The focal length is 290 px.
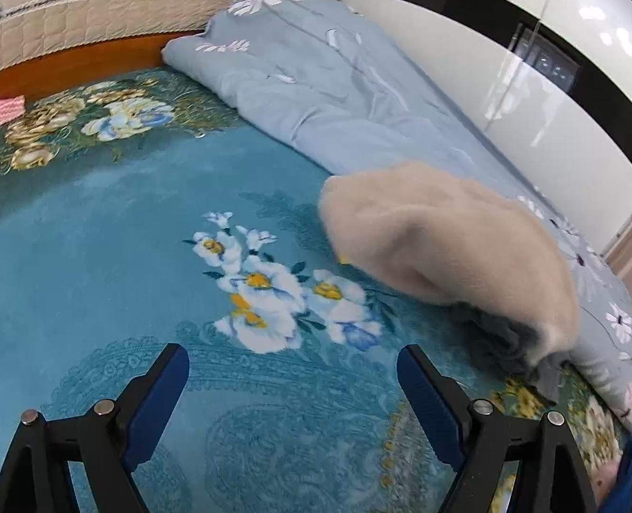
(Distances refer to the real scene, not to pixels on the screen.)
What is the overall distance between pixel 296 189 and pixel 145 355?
0.32 m

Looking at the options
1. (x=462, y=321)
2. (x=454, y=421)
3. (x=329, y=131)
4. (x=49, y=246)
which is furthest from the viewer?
(x=329, y=131)

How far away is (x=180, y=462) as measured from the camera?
15.6cm

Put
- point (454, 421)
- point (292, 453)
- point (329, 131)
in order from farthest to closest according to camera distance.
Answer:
point (329, 131), point (292, 453), point (454, 421)

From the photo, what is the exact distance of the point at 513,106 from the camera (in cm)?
101.6

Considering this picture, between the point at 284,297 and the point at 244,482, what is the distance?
0.18 meters

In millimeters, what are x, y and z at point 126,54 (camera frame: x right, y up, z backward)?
(-566, 644, -587)

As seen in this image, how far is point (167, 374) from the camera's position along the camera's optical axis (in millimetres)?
86

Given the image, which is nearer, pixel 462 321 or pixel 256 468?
pixel 256 468

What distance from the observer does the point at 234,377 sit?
0.719 ft

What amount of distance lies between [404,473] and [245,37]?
91.6 centimetres

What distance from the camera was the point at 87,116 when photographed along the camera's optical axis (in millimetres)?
451

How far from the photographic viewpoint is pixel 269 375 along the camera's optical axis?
0.752 ft

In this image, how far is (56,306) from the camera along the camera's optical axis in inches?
7.68

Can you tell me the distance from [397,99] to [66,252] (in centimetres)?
89.4

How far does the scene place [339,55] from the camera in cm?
69.3

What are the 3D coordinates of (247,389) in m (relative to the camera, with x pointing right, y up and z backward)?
(-0.055, -0.109, -0.215)

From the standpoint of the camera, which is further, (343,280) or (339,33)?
(339,33)

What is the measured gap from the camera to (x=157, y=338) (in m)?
0.22

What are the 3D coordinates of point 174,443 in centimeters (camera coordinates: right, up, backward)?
(-10.4, -14.1, -16.5)

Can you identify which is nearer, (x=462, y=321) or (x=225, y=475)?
(x=225, y=475)

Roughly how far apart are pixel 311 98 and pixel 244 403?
603mm

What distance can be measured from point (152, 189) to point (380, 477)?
1.406ft
